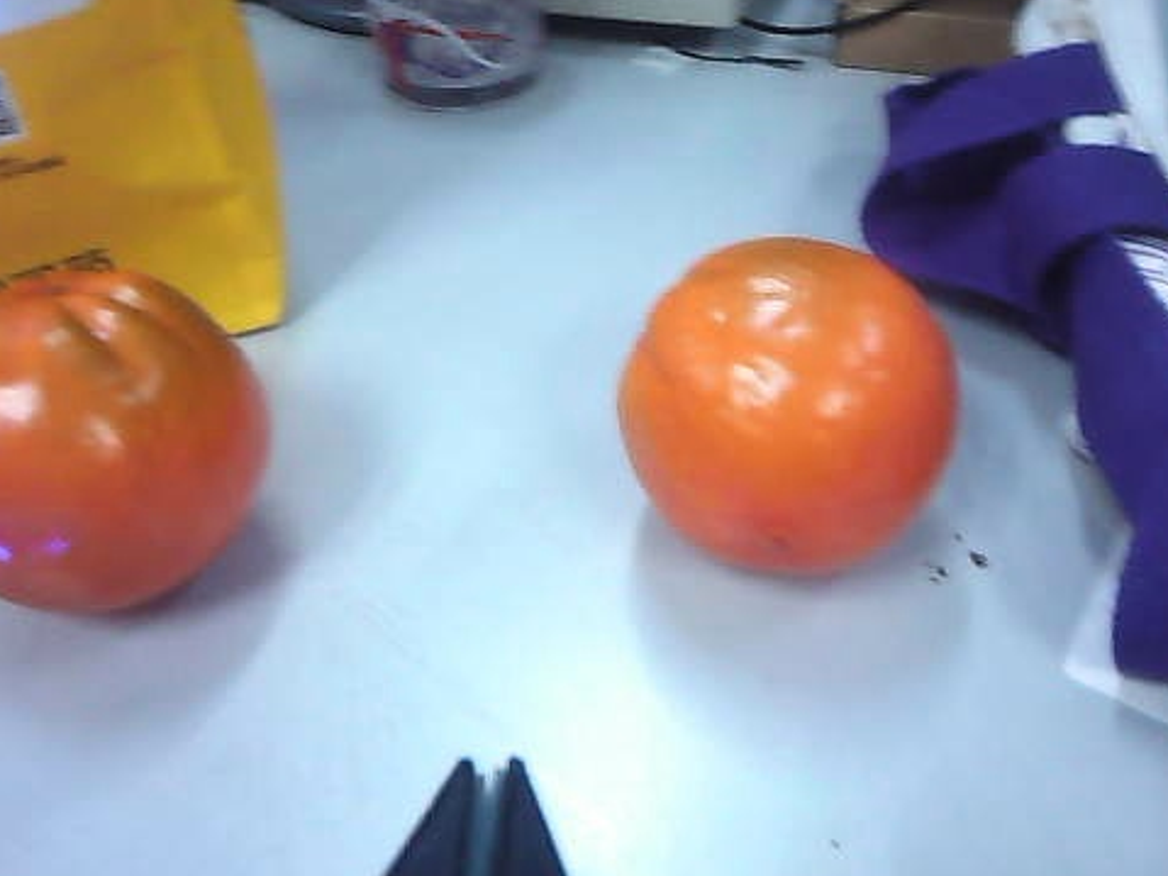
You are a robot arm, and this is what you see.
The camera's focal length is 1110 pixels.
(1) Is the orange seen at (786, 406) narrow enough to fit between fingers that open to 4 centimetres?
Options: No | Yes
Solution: No
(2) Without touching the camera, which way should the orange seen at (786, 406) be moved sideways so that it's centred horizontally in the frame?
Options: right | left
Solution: left
